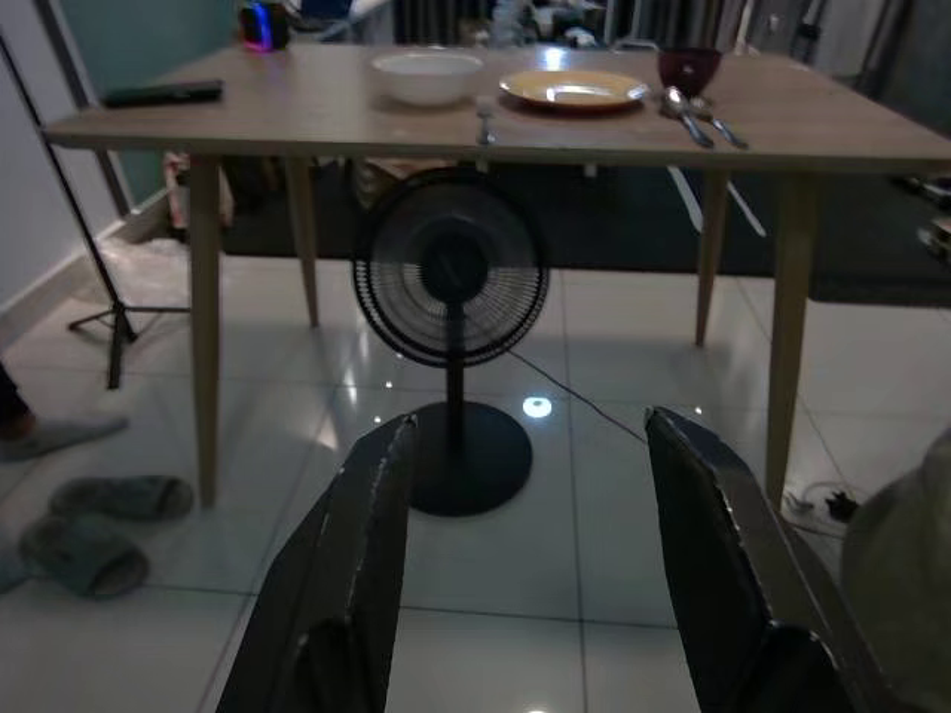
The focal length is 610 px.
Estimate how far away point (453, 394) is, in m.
1.097
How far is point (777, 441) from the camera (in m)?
1.039
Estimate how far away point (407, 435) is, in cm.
10.8
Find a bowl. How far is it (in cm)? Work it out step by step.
Location: (434, 77)
Endpoints: (381, 78), (474, 78)
Size in the image = 474 − 381 = 93 px
Real size ≈ 12.4 cm
Distance = focal length × real size / size in the image = 610 × 12.4 / 93 = 81.3 cm
